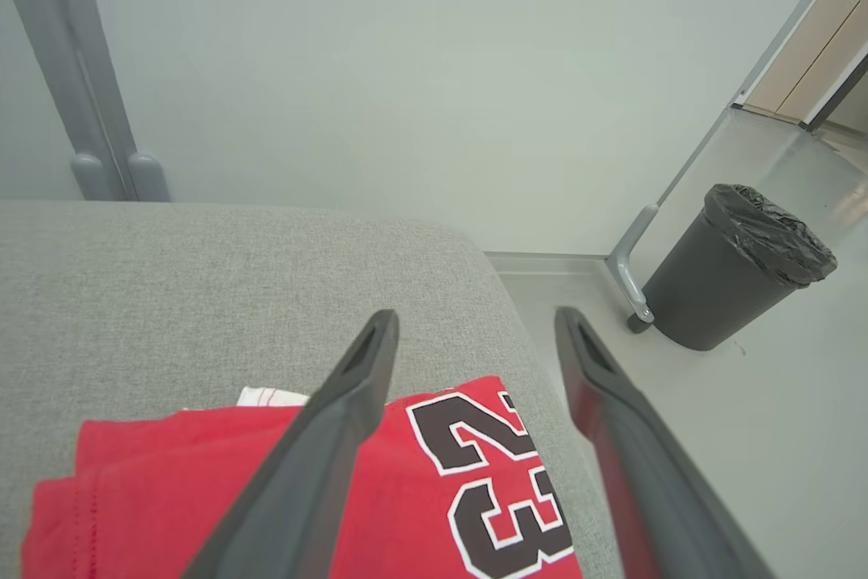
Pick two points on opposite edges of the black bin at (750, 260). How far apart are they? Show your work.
Physical size ≈ 38.1 cm
Edge pixels: (691, 348), (785, 211)
Size in pixels = √((785 − 691)² + (348 − 211)²) = 166 px
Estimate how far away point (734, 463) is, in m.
0.84
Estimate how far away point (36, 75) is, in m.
0.44
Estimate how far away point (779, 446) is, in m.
0.91
